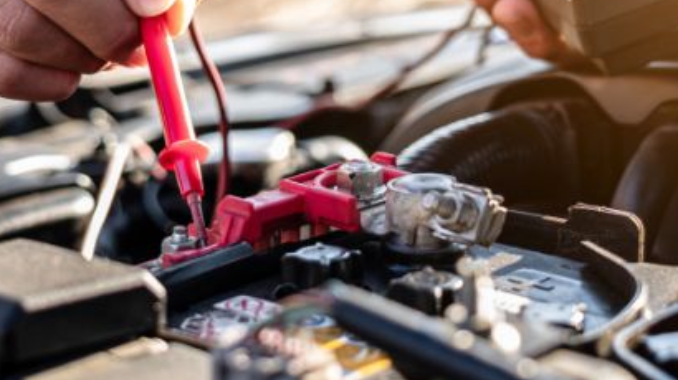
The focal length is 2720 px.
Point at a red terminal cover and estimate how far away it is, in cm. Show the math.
Pixel: (286, 212)
Edge pixels: (161, 258), (405, 171)
Size in pixels = sqrt((405 - 161)**2 + (258 - 171)**2) = 259 px
Real size ~ 9.4 cm
Distance from the camera = focal length * real size / size in pixels = 2720 * 9.4 / 259 = 98.7 cm
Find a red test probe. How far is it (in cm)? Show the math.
Pixel: (176, 121)
Edge pixels: (151, 19), (202, 238)
Size in pixels = sqrt((202 - 151)**2 + (238 - 19)**2) = 225 px
Real size ~ 8.5 cm
Distance from the camera = focal length * real size / size in pixels = 2720 * 8.5 / 225 = 102.8 cm
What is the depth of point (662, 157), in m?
1.119
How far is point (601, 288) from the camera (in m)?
0.951
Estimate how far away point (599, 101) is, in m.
1.184
